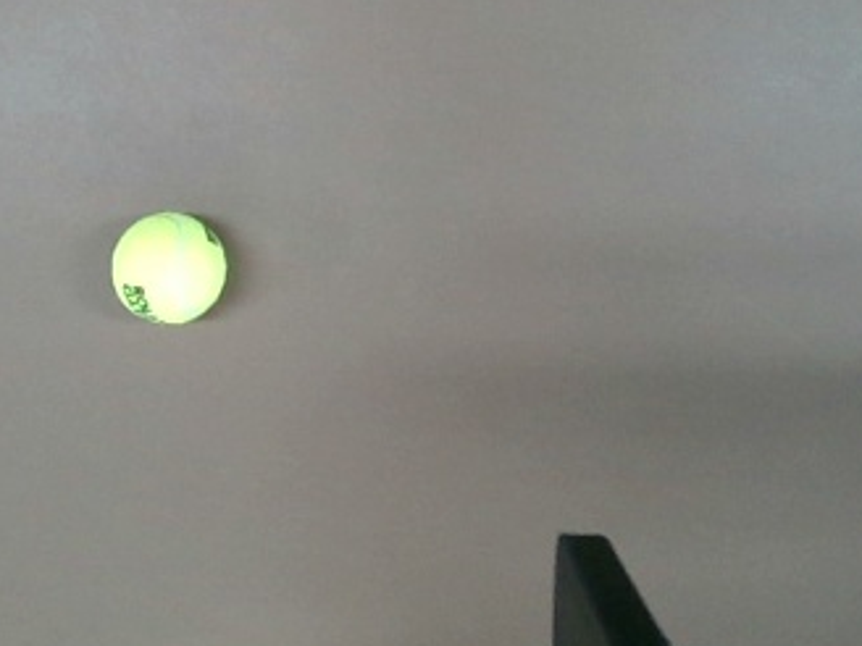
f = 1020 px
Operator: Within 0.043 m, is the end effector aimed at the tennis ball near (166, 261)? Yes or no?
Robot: no
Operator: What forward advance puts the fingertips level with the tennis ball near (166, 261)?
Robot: approximately 0.429 m
